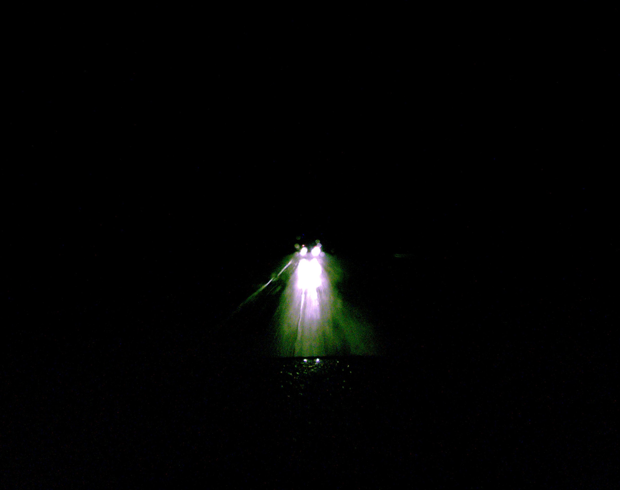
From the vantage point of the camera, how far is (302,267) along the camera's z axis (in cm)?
1702

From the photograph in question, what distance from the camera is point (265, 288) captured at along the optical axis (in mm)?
8579

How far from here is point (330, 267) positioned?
16.0m

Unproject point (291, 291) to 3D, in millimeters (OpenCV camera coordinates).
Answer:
(-747, 1635, 8162)

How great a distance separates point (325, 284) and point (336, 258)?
54.9 feet

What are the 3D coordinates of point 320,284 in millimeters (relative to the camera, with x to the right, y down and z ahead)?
(410, 1586, 9301)

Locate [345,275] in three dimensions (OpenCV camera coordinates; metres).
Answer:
(1.86, 1.52, 11.93)

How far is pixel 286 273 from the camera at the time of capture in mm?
13383

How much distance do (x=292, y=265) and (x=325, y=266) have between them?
3.20 meters

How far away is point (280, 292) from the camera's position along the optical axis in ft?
26.1

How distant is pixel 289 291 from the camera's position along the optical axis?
322 inches

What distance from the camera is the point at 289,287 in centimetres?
897

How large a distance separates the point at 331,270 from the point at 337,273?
51.4 inches

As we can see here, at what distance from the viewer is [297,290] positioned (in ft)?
26.9

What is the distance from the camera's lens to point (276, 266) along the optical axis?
17.1m
